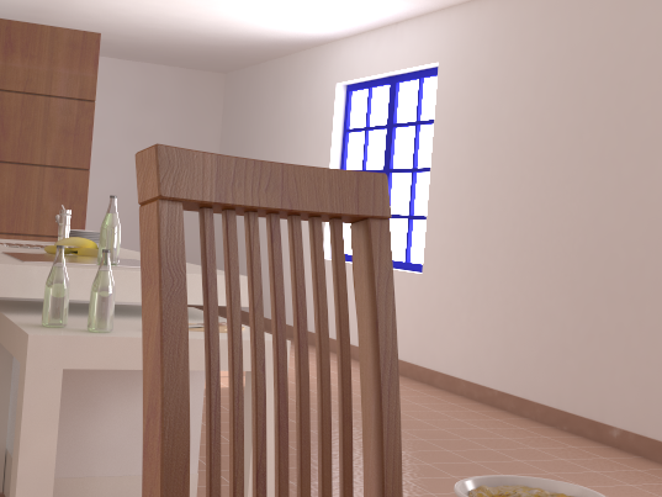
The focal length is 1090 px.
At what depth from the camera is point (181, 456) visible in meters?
1.07

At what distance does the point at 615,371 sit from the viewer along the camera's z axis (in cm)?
542

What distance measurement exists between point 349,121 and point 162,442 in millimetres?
7934

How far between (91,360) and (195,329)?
40 centimetres

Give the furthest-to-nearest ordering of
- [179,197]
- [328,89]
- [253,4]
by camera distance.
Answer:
[328,89], [253,4], [179,197]

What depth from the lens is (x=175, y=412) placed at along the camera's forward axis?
107 centimetres

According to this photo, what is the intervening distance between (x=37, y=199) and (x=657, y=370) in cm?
354

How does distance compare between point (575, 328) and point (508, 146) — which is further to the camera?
point (508, 146)

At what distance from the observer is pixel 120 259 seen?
411cm

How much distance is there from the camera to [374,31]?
8.29 metres

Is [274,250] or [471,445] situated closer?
[274,250]

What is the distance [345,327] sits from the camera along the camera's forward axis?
49.5 inches

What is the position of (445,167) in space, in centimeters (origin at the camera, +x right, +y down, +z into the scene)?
(75, -54, 714)

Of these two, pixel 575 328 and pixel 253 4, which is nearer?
pixel 575 328

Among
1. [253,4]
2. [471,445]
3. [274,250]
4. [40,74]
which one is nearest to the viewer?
[274,250]

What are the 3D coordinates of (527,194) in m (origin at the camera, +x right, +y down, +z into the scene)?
(1.13, -0.31, 6.25)

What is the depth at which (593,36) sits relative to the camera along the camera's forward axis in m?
5.75

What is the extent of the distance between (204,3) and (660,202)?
3.94 meters

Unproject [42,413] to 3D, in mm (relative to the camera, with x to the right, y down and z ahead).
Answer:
(-759, 435, 2949)

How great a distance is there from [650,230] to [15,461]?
11.0 feet

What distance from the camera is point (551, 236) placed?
5997 mm

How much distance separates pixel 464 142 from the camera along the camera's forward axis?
6.94 meters

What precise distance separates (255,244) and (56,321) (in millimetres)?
2059
